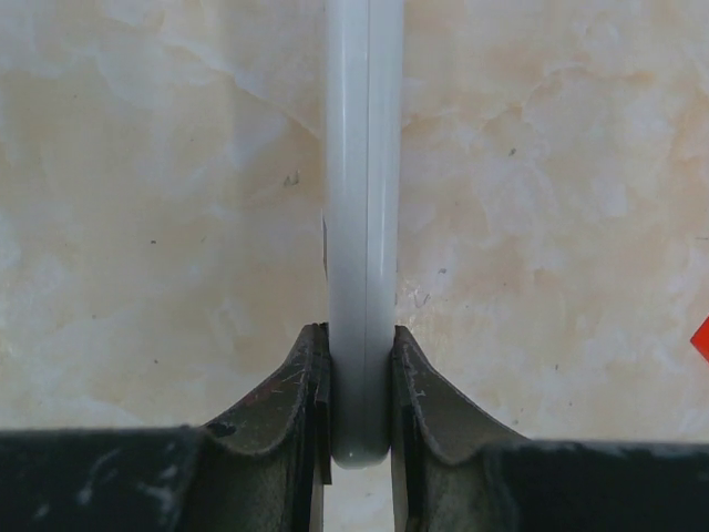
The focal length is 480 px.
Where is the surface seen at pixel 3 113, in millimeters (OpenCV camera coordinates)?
(-108, -47, 152)

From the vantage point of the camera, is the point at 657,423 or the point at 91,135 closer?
the point at 91,135

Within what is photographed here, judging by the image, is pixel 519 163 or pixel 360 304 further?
pixel 519 163

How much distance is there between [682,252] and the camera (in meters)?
0.206

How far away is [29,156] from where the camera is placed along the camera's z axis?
0.154 metres

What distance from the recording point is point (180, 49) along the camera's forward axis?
16.1 centimetres

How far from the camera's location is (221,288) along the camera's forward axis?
16.8cm

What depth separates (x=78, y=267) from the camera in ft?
0.521

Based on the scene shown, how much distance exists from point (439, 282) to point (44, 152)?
0.460 feet

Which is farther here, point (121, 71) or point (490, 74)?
point (490, 74)

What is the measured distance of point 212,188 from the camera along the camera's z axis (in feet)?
0.543

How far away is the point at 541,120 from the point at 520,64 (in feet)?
0.076

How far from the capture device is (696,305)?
8.25 inches

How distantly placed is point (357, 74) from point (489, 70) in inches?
4.21

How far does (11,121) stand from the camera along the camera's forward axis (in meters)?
0.152

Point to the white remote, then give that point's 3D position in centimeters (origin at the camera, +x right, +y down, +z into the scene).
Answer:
(360,166), at (0.1, -2.1, 10.1)

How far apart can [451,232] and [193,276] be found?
3.76 inches

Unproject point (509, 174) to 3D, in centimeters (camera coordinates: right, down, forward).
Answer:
(6.1, -3.6, 18.7)
